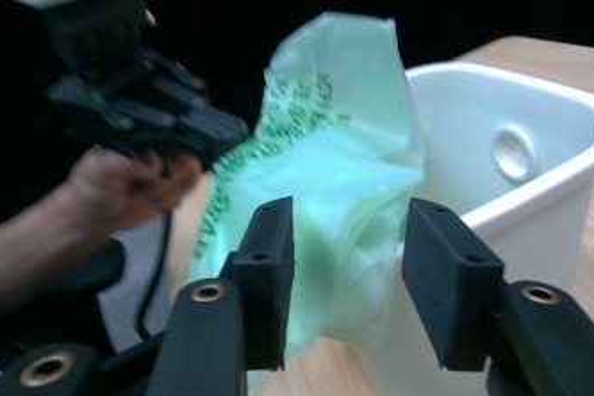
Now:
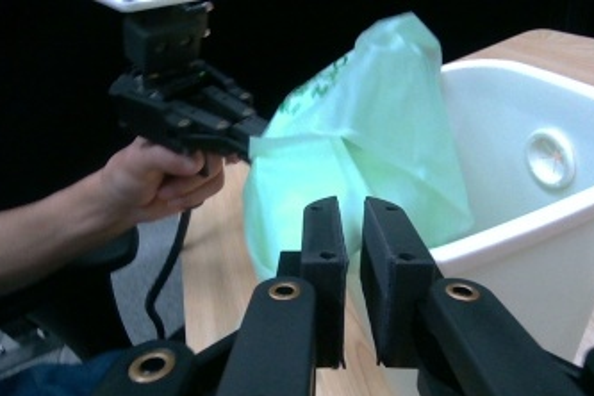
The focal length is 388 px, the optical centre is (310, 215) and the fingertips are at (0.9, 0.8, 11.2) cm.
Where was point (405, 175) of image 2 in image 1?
[372, 175]
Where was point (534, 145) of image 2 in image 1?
[498, 141]
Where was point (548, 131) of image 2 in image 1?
[509, 126]
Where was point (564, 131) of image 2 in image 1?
[523, 124]
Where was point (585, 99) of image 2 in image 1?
[540, 91]
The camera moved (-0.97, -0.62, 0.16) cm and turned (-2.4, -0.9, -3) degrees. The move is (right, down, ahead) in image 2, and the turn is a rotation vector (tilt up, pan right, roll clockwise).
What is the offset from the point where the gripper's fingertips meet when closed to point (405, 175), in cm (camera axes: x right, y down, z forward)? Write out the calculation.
Same point in image 1: (372, 175)
Lens distortion: small
Corrected for the turn = (372, 175) rotated by (2.4, 0.9, 3) degrees = (381, 162)
Parallax in x = 381 - 405 = -24 px
Pixels from centre = 381 - 310 = 71 px
Depth = (focal length · move right - pixels from centre · move ahead) / parallax = (388 · (-0.97) - 71 · 0.16) / (-24) = (-376.36 - 11.36) / (-24) = -387.72 / (-24) = 16.2 cm
Right of the camera = (x - centre x) · depth / focal length = (405 - 310) · 16.2 / 388 = 4.0 cm
Down from the camera = (y - centre y) · depth / focal length = (175 - 215) · 16.2 / 388 = -1.7 cm
Offset = (right, down, depth) - fingertips = (4.0, -1.7, 16.2) - (0.9, 0.8, 11.2) = (3.1, -2.5, 5.0) cm
Between the fingers? no
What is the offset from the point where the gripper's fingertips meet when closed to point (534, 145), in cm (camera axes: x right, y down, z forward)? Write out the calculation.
Same point in image 1: (498, 141)
Lens distortion: small
Corrected for the turn = (498, 141) rotated by (2.4, 0.9, 3) degrees = (511, 134)
Parallax in x = 511 - 534 = -23 px
Pixels from centre = 511 - 310 = 201 px
Depth = (focal length · move right - pixels from centre · move ahead) / parallax = (388 · (-0.97) - 201 · 0.16) / (-23) = (-376.36 - 32.16) / (-23) = -408.52 / (-23) = 17.8 cm
Right of the camera = (x - centre x) · depth / focal length = (534 - 310) · 17.8 / 388 = 10.3 cm
Down from the camera = (y - centre y) · depth / focal length = (145 - 215) · 17.8 / 388 = -3.2 cm
Offset = (right, down, depth) - fingertips = (10.3, -3.2, 17.8) - (0.9, 0.8, 11.2) = (9.4, -4.0, 6.6) cm
Between the fingers? no
